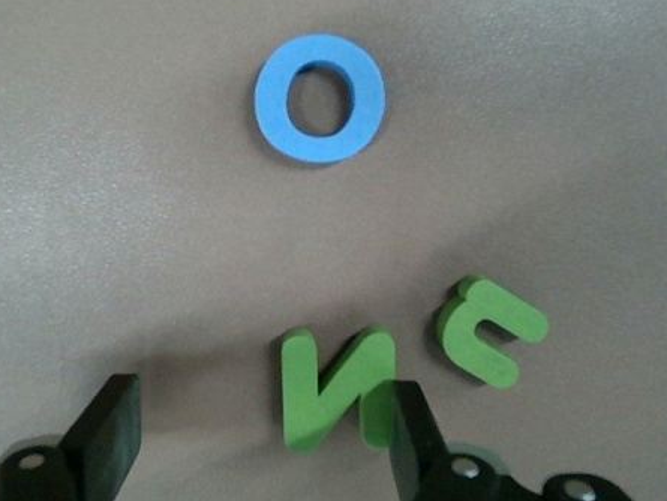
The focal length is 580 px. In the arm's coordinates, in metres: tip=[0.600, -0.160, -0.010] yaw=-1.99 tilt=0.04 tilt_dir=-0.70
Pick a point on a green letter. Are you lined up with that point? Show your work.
Green letter: pixel (314, 410)
Spot straight below the gripper: (263, 418)
Gap right in the image ≈ 0.014 m
Gap up in the image ≈ 0.007 m
Image right, in the arm's axes = (cos(yaw), sin(yaw)) = (cos(-1.99), sin(-1.99)) = (-0.407, -0.913)
Image up, in the arm's axes = (-sin(yaw), cos(yaw)) = (0.913, -0.407)
Move = gap right × image right + gap up × image up = 0.014 × (-0.407, -0.913) + 0.007 × (0.913, -0.407) = (0.001, -0.016) m
Goal = tip + move = (0.600, -0.160) + (0.001, -0.016) = (0.601, -0.176) m
Distance to move = √(0.001² + (-0.016)²) = 0.016 m
Lined up (within 0.02 m)? 0.016 < 0.02, so yes
